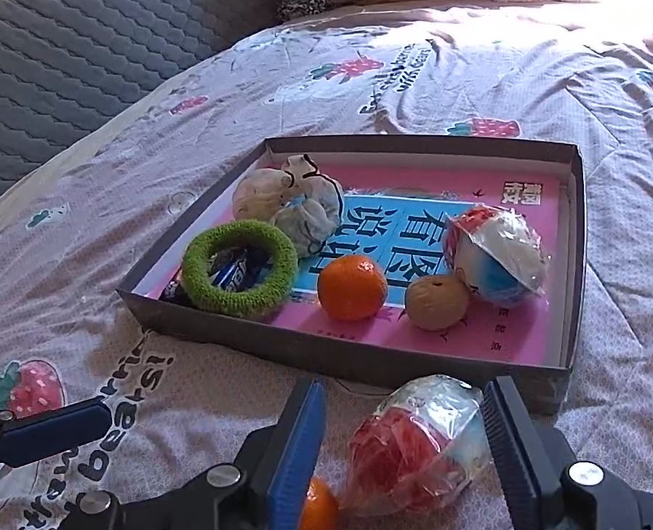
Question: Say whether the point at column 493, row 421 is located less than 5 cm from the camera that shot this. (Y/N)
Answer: N

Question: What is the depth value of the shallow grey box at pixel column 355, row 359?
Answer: 22.0 cm

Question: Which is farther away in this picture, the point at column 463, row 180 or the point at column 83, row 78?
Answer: The point at column 83, row 78

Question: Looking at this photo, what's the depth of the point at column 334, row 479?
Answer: 18.8 cm

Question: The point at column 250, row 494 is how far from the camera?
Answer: 7.7 cm

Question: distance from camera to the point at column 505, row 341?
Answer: 22.1 cm

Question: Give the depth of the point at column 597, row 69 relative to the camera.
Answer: 46.4 cm

